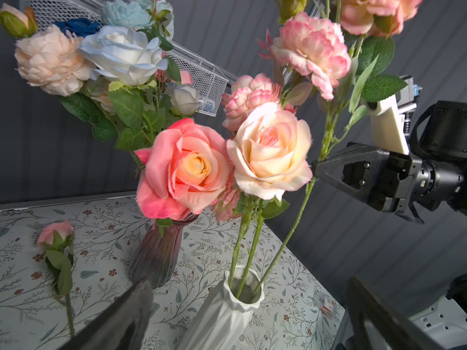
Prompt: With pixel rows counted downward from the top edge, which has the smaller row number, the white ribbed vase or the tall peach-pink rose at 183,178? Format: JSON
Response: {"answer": "the tall peach-pink rose"}

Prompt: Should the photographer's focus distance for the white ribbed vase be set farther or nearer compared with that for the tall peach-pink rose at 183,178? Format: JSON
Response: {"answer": "farther"}

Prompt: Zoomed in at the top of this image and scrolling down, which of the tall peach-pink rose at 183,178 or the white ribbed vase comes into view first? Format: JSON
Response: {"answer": "the tall peach-pink rose"}

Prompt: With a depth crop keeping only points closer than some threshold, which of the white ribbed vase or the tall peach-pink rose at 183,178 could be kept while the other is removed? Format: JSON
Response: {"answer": "the tall peach-pink rose"}

